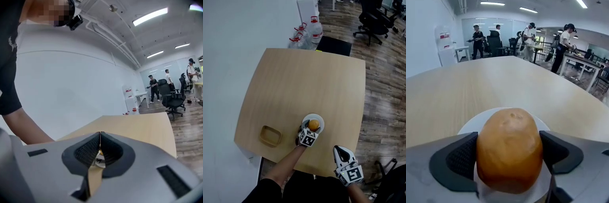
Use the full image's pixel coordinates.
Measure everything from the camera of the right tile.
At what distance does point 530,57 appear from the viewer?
2.889m

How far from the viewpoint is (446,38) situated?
95.2 cm

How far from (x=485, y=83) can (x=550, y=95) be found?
207 mm

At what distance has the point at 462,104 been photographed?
0.180 m

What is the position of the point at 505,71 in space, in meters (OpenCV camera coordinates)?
(-0.010, -0.135, 0.340)

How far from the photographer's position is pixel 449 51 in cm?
108.9

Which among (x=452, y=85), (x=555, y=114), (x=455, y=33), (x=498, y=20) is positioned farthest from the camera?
(x=498, y=20)

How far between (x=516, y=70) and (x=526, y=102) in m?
0.212

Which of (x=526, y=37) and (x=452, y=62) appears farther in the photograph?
(x=526, y=37)

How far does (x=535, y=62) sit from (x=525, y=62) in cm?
313.4

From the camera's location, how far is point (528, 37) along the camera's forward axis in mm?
2303

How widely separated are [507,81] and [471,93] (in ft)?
0.407

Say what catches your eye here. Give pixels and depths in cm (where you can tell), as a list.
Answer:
- round plate [469,126]: 12.3 cm
- food [509,149]

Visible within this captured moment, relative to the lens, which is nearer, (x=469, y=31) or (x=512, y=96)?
(x=512, y=96)

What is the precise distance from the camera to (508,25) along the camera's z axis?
315.8 centimetres

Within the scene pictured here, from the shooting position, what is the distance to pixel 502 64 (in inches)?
16.28

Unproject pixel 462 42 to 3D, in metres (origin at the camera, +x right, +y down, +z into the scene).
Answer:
(-2.488, -3.177, 3.273)

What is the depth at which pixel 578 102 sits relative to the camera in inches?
7.07
